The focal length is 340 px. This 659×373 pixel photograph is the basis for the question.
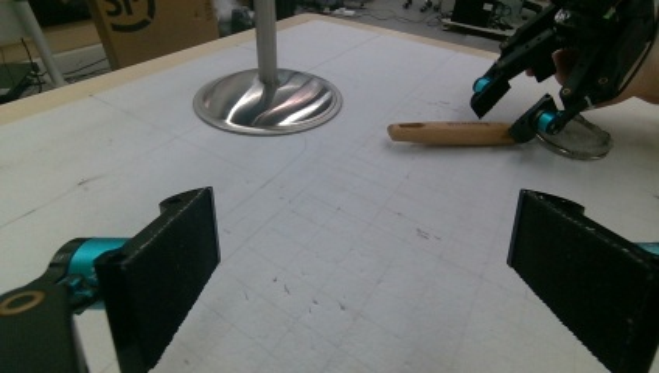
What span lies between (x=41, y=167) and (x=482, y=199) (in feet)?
1.054

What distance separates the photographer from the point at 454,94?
1.252 feet

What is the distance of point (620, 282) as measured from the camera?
2.44 inches

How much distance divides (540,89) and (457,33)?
2.778m

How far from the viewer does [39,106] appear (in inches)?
12.24

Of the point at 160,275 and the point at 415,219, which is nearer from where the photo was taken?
the point at 160,275

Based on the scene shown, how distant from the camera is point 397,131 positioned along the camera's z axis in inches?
10.96

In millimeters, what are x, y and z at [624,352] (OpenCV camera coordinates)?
(54, 31, 62)

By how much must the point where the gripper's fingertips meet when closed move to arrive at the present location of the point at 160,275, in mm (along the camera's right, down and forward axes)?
(-45, 12, -44)

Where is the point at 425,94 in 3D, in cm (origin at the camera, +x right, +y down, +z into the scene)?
(10.8, -10.2, 37.5)

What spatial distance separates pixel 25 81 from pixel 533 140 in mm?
2210

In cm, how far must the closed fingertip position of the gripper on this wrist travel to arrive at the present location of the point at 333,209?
11.4

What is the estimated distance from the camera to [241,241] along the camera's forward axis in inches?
7.88

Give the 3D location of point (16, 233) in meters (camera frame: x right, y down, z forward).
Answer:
(-0.182, 0.028, 0.195)

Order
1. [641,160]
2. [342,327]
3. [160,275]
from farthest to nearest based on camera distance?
[641,160], [342,327], [160,275]

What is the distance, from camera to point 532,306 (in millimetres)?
177

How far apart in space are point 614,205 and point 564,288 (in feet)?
0.759

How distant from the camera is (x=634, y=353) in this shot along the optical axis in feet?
0.198

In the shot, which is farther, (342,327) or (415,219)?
(415,219)

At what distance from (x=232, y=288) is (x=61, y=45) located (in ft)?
8.593

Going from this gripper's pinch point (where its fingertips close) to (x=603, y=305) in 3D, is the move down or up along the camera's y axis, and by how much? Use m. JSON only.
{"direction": "down", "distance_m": 0.017}

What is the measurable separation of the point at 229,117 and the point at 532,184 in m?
0.259

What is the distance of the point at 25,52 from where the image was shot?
183.5cm

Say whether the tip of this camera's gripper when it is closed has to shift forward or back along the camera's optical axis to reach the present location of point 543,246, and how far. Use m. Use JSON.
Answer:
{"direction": "back", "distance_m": 0.029}

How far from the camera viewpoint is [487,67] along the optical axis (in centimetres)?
45.1

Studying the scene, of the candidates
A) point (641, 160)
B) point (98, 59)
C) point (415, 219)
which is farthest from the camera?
point (98, 59)

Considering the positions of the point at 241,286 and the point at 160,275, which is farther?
the point at 241,286
